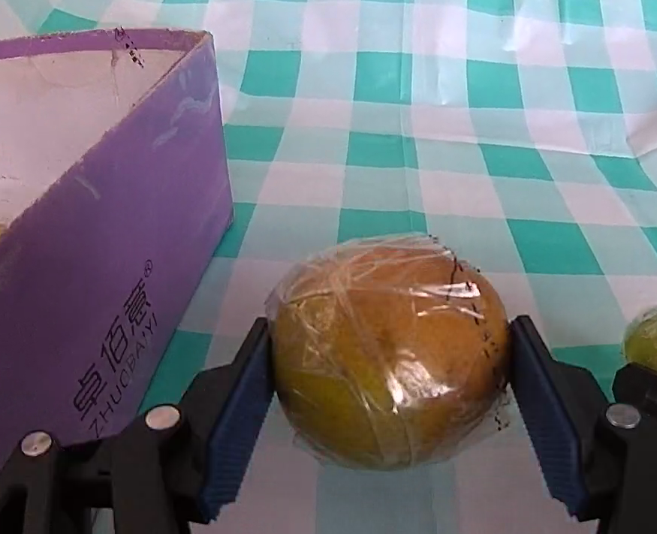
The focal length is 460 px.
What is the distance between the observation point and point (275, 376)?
0.362 ft

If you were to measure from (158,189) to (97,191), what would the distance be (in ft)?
0.155

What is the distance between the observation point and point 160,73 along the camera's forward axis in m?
0.252

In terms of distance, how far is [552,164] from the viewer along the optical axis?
0.362 metres

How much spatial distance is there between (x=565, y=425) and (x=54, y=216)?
0.134 meters

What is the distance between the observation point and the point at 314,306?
103 millimetres

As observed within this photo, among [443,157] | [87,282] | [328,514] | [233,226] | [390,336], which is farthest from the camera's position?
[443,157]

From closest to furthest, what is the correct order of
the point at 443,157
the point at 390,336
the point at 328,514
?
the point at 390,336 → the point at 328,514 → the point at 443,157

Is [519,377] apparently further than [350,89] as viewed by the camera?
No

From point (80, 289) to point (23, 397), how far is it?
4.1cm

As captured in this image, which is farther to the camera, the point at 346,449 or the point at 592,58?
the point at 592,58

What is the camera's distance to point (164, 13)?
434 millimetres

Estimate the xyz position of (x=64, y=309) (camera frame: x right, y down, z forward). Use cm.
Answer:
(-8.3, 1.5, 12.8)

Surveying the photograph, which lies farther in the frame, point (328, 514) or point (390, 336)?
point (328, 514)

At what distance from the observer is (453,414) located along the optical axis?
0.097m

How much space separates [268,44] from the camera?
441mm

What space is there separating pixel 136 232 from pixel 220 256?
0.106 metres

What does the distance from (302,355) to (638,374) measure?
12.4 cm

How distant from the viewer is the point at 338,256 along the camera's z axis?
11.1cm

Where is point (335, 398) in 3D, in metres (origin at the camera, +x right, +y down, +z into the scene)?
(0.001, 0.028, 0.097)

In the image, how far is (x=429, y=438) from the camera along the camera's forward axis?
0.098 meters

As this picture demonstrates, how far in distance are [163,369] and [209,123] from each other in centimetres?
12.6

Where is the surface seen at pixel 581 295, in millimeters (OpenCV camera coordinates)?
(149, 20, 247)
